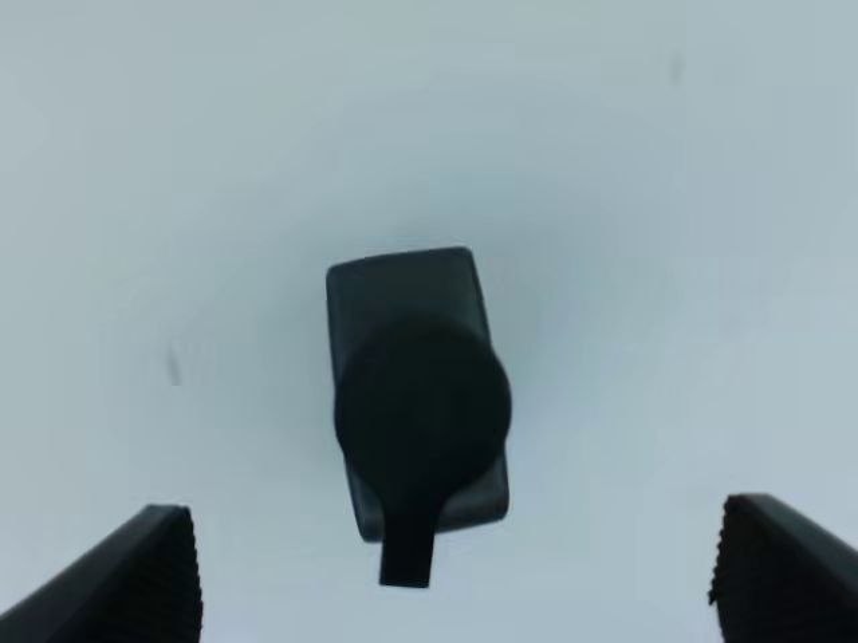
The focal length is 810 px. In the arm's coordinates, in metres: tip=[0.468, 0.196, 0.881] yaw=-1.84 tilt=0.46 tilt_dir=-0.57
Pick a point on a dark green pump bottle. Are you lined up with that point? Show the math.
Dark green pump bottle: at (417, 390)
Spot straight below the gripper: (440, 505)
Gap right in the picture ≈ -0.004 m
Gap up in the picture ≈ 0.020 m
Picture right, in the arm's axes = (cos(yaw), sin(yaw)) = (cos(-1.84), sin(-1.84)) = (-0.266, -0.964)
Picture up, in the arm's axes = (-sin(yaw), cos(yaw)) = (0.964, -0.266)
Move = gap right · picture right + gap up · picture up = -0.004 · (-0.266, -0.964) + 0.020 · (0.964, -0.266) = (0.020, -0.001) m
Goal = tip + move = (0.468, 0.196) + (0.020, -0.001) = (0.488, 0.195) m
Distance to move = √(0.020² + (-0.001)²) = 0.02002 m
Lined up (within 0.02 m)? 0.02002 ≥ 0.02, so no
